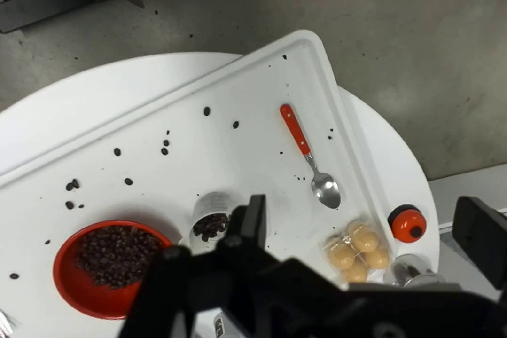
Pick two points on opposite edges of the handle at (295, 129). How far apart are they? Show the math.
Physical size: about 9.1 cm
Endpoints: (283, 104), (307, 154)
Apparent size = sqrt((307 - 283)^2 + (154 - 104)^2) = 55 px
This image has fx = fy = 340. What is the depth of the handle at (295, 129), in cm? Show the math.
Depth = focal length * physical size / apparent size = 340 * 9.1 / 55 = 56.3 cm
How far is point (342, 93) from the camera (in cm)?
55.7
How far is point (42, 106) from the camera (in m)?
0.44
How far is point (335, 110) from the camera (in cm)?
54.1
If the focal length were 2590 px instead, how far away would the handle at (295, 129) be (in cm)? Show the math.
Depth = focal length * physical size / apparent size = 2590 * 9.1 / 55 = 428.5 cm
